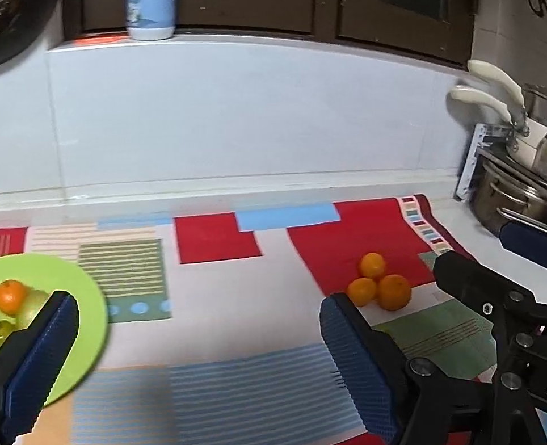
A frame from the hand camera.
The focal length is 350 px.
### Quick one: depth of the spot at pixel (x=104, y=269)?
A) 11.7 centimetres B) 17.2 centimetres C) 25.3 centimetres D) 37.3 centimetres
D

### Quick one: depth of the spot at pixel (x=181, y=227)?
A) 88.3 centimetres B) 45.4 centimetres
B

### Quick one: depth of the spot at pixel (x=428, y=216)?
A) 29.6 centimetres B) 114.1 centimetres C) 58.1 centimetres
C

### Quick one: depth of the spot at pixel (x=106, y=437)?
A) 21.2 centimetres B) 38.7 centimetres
A

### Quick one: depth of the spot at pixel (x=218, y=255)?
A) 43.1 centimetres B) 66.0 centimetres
A

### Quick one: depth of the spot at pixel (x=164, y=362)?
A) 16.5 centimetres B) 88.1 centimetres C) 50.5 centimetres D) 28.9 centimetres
D

